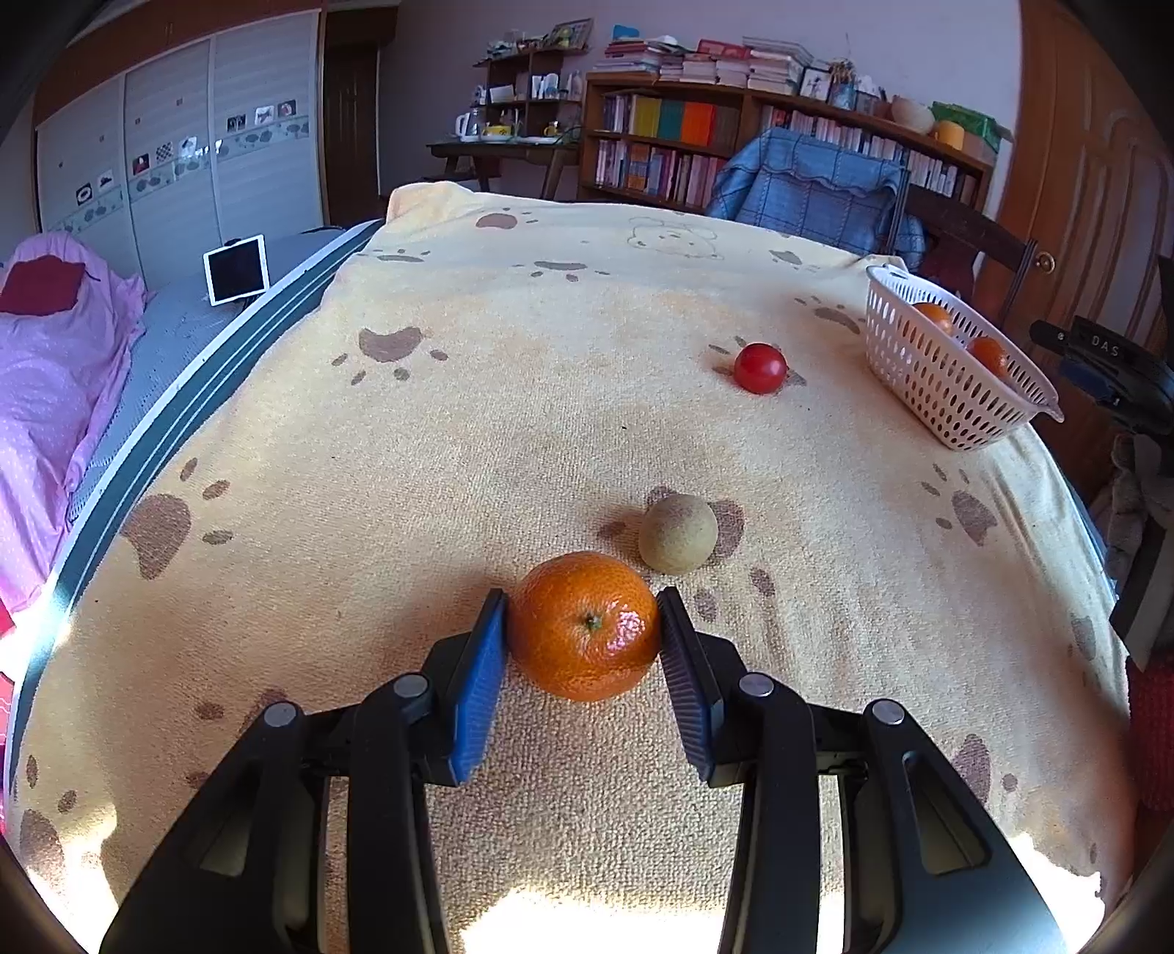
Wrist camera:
I'd like to know the width of the larger orange at <580, 617>. Give it in mm.
Answer: 38
Depth estimate for the basket, please. Give it in mm.
Answer: 202
Is the tomato at <760, 365> or is the larger orange at <580, 617> the farther one from the camera?
Answer: tomato
